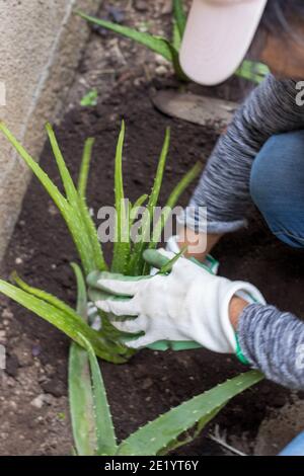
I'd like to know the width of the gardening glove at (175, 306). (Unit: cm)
~11 cm
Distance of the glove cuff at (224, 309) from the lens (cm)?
~133 cm
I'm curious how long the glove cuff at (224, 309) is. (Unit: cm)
~9 cm
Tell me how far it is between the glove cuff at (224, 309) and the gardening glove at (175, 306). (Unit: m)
~0.08 m
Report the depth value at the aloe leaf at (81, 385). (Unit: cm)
~149 cm
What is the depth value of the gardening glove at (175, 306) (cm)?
~138 cm
